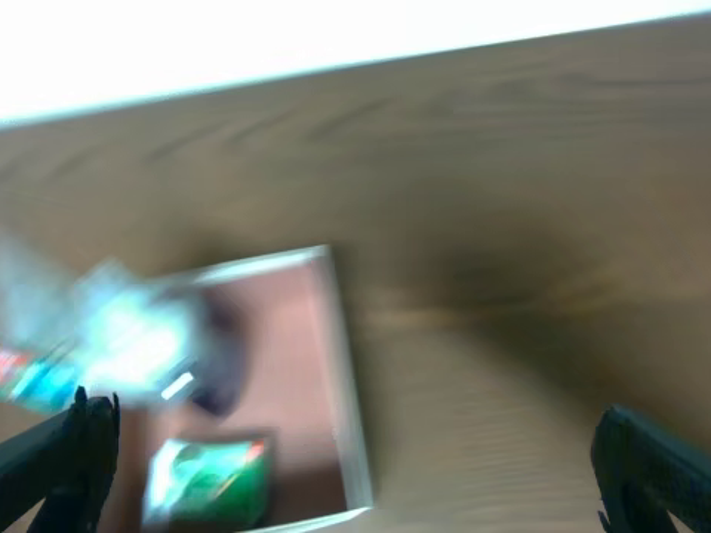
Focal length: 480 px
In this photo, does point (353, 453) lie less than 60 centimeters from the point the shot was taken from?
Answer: yes
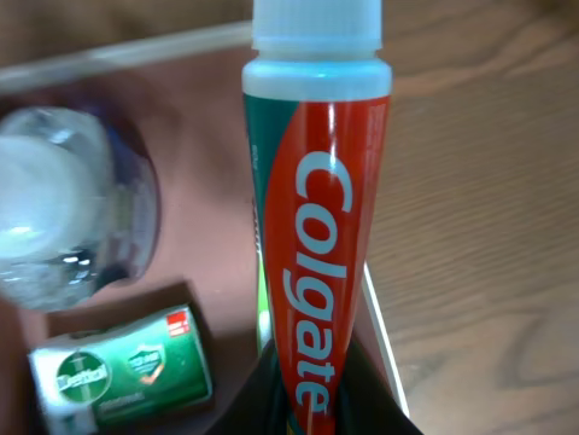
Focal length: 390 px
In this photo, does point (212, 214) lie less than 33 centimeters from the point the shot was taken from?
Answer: yes
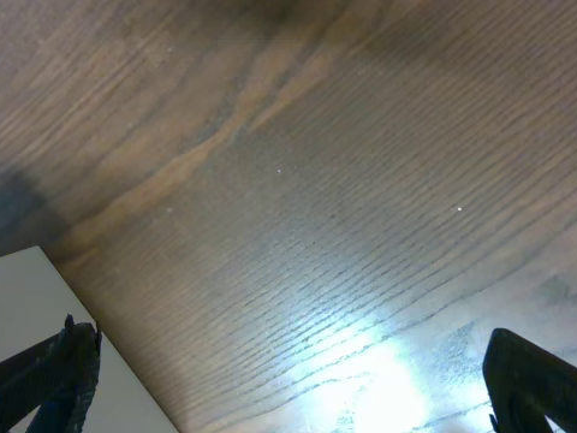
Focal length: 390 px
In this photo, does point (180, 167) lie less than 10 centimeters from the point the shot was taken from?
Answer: no
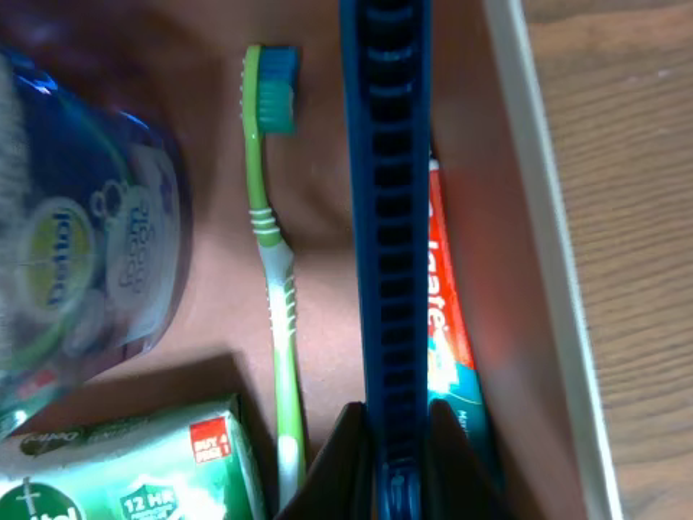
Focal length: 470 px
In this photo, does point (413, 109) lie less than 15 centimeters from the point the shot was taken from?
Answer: yes
